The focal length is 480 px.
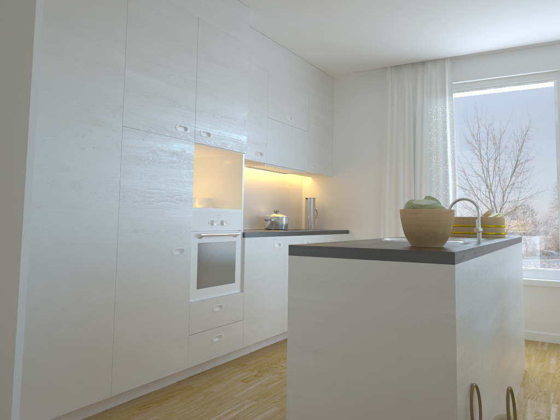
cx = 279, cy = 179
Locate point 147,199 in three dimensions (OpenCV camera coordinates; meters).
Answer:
(-0.77, 0.12, 2.83)

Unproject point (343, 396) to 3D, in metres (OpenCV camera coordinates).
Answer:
(0.22, 0.74, 1.66)

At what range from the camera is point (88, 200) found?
2.48m

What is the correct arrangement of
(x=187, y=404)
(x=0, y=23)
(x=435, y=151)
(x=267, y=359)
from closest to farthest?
(x=0, y=23) < (x=187, y=404) < (x=267, y=359) < (x=435, y=151)

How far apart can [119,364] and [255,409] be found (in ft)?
2.57

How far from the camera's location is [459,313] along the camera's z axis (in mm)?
1547

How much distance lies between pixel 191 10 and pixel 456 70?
292 cm

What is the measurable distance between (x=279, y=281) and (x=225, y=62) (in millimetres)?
1834

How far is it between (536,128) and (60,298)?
168 inches

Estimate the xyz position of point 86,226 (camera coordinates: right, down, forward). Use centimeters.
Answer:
(-98, 24, 246)

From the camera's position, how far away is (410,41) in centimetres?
445

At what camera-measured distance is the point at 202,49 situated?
3.30 m

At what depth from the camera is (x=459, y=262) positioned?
157 cm

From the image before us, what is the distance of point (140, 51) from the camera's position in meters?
2.81

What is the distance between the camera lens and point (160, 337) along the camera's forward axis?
288 cm

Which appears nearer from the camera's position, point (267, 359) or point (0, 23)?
point (0, 23)

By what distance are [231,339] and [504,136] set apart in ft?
10.6

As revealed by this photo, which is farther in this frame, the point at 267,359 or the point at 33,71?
the point at 267,359

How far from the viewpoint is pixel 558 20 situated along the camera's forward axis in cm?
395

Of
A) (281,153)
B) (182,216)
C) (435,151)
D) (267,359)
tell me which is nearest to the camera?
(182,216)

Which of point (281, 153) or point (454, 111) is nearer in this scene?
point (281, 153)

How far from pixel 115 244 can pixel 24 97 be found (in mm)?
1514

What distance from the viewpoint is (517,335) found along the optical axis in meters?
3.08
